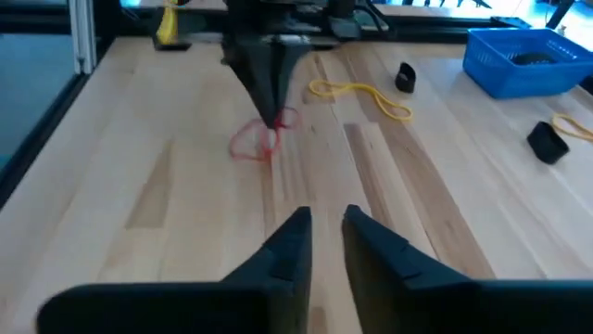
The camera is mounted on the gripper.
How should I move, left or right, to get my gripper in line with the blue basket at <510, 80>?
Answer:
Right, judging by the image.
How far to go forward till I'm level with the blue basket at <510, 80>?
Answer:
Around 320mm forward.
